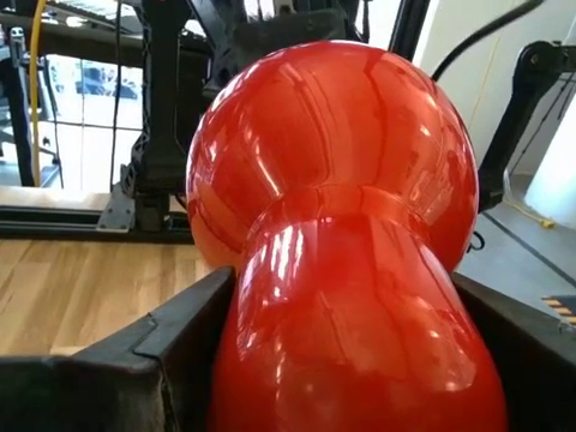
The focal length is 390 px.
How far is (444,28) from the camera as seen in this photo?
268.1cm

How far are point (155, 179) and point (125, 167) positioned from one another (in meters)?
0.109

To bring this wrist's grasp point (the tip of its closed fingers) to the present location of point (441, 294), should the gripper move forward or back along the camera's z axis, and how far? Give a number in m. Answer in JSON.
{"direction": "back", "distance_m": 0.036}

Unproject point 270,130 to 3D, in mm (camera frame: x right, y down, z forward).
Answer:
(-5, -24, 107)

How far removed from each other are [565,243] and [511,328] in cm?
333.5

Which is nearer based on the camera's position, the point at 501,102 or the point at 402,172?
the point at 402,172

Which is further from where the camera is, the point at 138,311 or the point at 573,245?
the point at 573,245

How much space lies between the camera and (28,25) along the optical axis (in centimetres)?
81.1

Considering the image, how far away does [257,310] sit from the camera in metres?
0.072

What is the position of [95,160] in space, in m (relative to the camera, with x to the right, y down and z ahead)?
(-1.323, -0.383, 2.683)

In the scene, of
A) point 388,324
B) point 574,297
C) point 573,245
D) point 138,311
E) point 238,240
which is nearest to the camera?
point 388,324

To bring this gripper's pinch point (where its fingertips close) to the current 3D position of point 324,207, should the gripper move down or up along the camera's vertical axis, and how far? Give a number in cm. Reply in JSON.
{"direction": "up", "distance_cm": 2.2}

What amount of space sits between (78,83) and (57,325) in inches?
117.95

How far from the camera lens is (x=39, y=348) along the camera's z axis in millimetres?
440

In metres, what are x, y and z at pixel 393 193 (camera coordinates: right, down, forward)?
(0.027, -0.006, 0.100)

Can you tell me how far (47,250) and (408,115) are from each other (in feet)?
2.098

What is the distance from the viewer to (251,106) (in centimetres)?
11.1

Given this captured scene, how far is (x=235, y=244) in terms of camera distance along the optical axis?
0.114m

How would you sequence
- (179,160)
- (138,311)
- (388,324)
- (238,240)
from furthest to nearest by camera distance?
(179,160) → (138,311) → (238,240) → (388,324)

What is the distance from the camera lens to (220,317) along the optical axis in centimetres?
8.7

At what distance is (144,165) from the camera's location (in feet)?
1.933

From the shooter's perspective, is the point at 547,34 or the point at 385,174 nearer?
the point at 385,174

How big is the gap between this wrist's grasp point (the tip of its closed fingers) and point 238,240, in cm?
3.0

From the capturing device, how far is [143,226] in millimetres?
656

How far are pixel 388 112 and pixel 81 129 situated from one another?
3.343m

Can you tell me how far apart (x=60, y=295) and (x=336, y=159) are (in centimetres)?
53.7

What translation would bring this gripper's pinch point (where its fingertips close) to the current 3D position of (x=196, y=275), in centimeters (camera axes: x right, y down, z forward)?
(-15.4, 7.2, 49.6)
